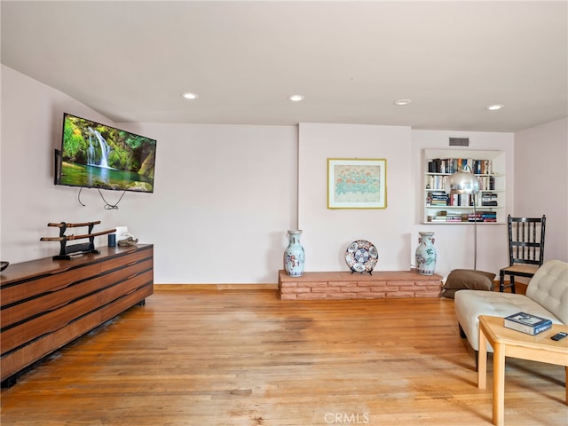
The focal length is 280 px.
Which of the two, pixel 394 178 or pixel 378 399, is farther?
pixel 394 178

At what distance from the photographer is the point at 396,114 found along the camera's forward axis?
3766 mm

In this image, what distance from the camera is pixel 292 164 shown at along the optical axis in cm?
439

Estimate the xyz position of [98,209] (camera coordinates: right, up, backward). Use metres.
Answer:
(-2.50, 0.04, -3.77)

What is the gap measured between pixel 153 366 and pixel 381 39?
304cm

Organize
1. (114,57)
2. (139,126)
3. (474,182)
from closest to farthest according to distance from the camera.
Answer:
(114,57) < (474,182) < (139,126)

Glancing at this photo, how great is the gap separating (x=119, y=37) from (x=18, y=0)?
54 cm

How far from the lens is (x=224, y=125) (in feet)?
14.1

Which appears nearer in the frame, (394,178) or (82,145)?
(82,145)

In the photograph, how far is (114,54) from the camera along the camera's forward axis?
2283 millimetres

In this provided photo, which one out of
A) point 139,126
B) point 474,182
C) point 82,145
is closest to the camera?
point 82,145

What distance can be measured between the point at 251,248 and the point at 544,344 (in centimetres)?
341

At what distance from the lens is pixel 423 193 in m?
4.55

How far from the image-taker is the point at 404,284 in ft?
12.9

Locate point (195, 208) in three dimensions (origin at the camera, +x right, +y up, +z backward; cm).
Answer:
(-136, 7, -431)

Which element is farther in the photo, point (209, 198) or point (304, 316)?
point (209, 198)

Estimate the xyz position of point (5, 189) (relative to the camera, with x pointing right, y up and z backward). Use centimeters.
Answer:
(-245, 21, -247)

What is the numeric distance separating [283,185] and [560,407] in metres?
3.56

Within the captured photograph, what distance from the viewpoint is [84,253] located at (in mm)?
2910

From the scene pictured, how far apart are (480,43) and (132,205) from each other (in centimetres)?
445

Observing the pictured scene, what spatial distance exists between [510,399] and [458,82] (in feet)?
8.88

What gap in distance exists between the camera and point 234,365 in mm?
2246

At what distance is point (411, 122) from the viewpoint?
4.12 metres
